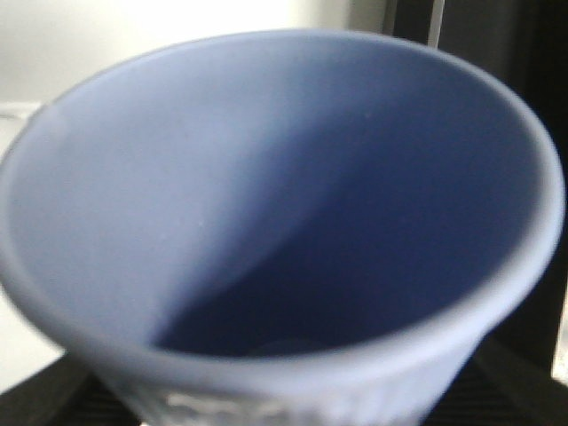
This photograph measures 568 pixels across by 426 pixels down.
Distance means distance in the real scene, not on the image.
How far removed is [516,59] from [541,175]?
12.00 inches

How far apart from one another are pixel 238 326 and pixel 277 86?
0.257 feet

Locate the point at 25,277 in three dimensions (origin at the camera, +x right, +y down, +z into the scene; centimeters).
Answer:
(-3.7, 1.0, 6.1)

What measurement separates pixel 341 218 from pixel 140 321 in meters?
0.062

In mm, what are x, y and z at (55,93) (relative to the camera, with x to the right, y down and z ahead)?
(-189, -90, 357)

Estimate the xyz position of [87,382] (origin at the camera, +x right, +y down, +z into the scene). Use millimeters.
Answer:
(-33, 30, 73)

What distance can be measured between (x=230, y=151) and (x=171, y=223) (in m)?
0.025

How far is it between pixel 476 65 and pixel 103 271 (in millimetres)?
307

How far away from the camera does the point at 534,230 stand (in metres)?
0.062

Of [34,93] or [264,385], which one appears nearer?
[264,385]

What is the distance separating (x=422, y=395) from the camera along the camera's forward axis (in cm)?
6.8

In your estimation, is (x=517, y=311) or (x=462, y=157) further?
(x=517, y=311)

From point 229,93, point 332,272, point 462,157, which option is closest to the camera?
point 462,157

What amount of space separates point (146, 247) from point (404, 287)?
0.068 m

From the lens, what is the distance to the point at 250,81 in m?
0.112

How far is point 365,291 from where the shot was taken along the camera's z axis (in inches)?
5.23

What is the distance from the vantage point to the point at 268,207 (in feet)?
0.431

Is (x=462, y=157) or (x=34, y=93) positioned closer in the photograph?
(x=462, y=157)

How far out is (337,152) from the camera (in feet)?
0.399

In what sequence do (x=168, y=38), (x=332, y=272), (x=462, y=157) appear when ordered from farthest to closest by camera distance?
(x=168, y=38) > (x=332, y=272) > (x=462, y=157)

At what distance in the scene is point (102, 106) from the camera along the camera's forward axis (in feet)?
0.311

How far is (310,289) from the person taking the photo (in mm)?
144

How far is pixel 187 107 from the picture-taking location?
0.109 metres
